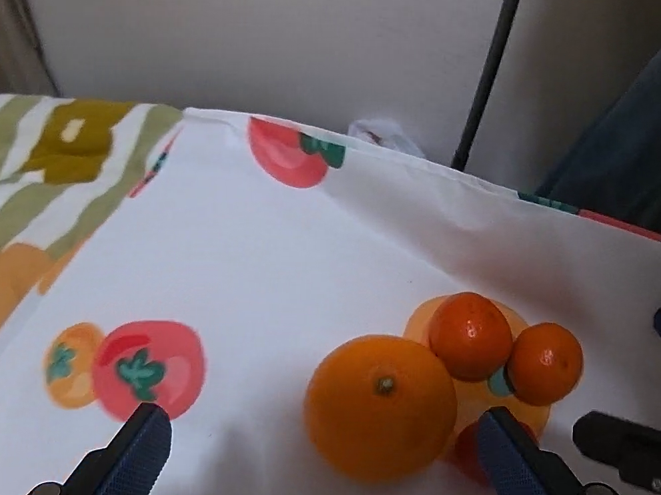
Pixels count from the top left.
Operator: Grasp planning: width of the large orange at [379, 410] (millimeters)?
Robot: 56mm.
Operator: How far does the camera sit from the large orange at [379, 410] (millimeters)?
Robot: 133mm.
